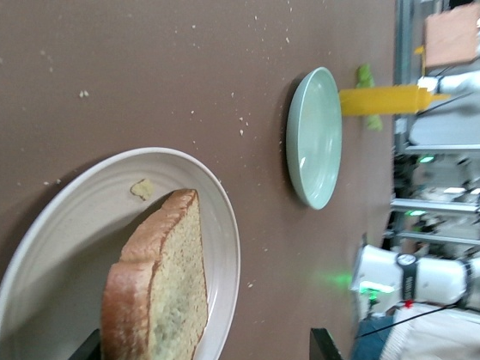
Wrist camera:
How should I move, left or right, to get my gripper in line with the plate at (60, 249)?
left

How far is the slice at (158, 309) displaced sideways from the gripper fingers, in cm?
left 2.3 cm

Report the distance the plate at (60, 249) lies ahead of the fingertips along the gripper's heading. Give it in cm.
1.5 cm

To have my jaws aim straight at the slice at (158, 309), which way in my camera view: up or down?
up

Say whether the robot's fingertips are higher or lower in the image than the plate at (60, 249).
lower

